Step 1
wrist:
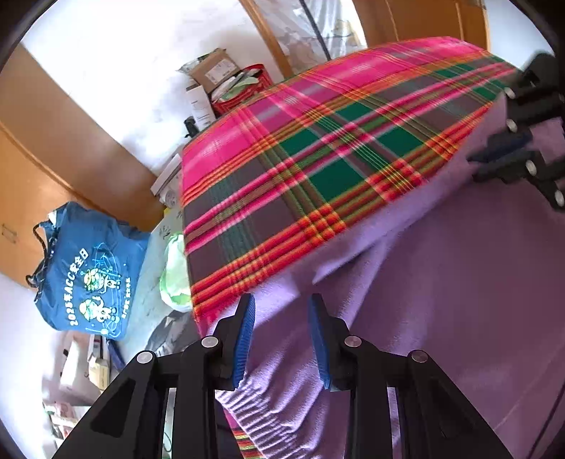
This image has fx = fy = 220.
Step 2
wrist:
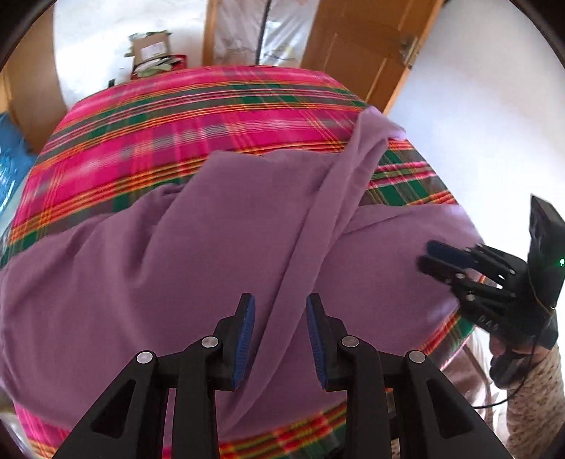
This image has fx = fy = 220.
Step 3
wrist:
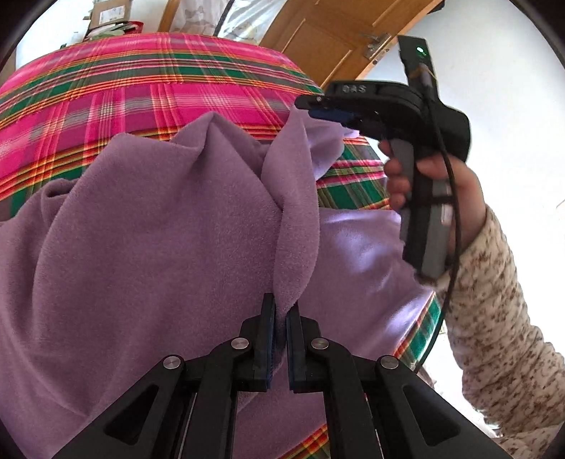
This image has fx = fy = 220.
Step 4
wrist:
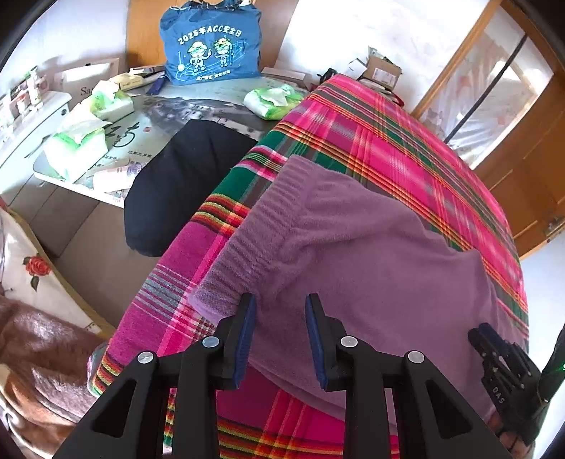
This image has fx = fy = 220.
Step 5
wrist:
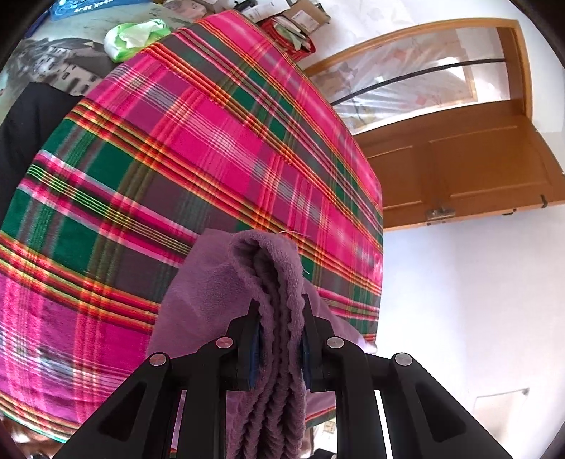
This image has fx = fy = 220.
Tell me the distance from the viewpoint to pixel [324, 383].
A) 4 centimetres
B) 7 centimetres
B) 7 centimetres
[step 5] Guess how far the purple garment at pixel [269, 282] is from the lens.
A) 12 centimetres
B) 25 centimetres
A) 12 centimetres
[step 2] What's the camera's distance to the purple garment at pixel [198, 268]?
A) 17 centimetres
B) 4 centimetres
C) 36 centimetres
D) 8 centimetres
A) 17 centimetres
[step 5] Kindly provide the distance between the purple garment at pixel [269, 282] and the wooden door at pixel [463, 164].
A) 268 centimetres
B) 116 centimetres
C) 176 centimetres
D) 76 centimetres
C) 176 centimetres
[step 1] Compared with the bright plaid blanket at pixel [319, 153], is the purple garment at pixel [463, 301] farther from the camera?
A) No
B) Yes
A) No
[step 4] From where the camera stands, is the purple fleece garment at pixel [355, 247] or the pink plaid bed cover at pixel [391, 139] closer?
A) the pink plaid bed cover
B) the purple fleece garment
B) the purple fleece garment
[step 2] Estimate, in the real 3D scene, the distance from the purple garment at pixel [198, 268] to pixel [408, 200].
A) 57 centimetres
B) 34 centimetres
B) 34 centimetres
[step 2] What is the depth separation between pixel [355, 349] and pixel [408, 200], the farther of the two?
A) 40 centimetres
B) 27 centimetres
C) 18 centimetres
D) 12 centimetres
B) 27 centimetres
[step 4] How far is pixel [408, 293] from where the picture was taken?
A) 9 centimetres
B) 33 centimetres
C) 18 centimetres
C) 18 centimetres
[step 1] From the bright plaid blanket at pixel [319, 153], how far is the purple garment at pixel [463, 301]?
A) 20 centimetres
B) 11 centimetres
A) 20 centimetres
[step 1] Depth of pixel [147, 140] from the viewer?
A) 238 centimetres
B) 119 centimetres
B) 119 centimetres
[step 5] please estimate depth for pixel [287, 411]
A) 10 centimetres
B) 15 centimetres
A) 10 centimetres
